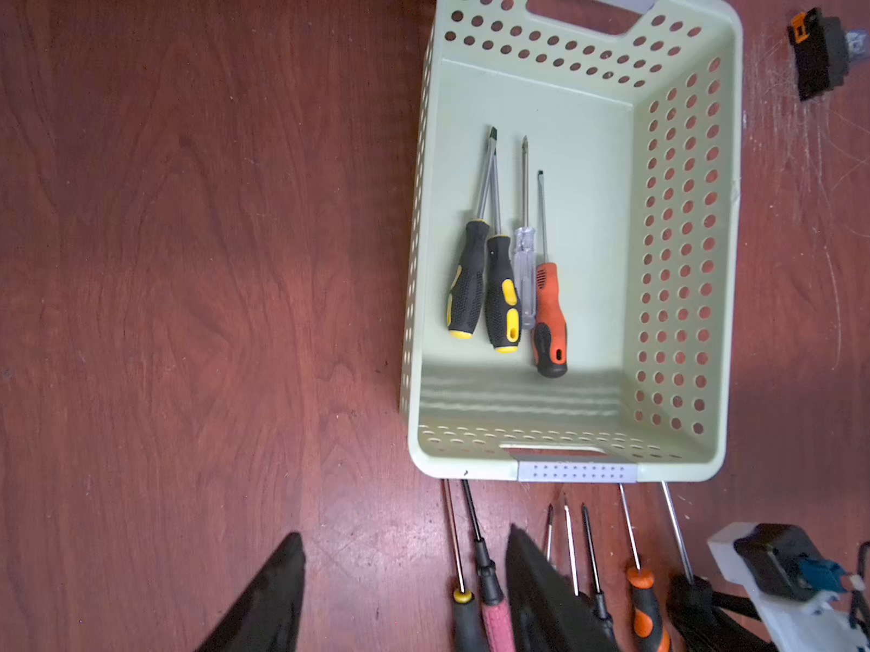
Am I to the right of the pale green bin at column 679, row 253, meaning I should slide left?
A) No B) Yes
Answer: A
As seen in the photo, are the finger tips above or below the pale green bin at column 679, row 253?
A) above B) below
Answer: B
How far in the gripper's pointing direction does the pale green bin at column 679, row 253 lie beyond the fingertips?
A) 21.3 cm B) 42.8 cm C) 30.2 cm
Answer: A
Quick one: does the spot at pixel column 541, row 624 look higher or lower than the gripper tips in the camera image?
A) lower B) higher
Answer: A
